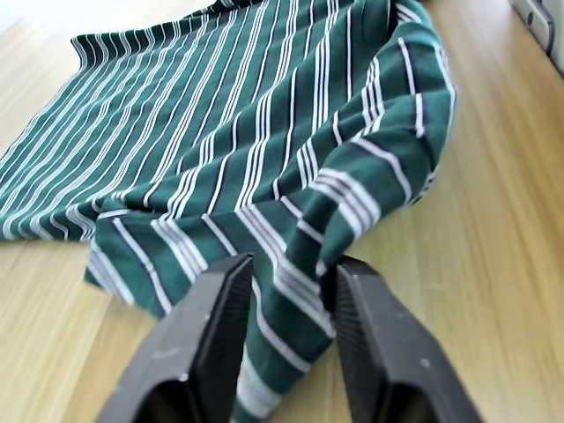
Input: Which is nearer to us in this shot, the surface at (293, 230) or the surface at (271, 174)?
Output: Closer: the surface at (293, 230)
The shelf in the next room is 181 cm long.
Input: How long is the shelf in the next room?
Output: 181 cm
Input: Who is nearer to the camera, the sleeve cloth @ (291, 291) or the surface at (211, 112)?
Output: Going with the sleeve cloth @ (291, 291).
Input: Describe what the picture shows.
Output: A dark gripper is positioned at a green striped cloth lying on a light wooden surface.
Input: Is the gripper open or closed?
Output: It's open.
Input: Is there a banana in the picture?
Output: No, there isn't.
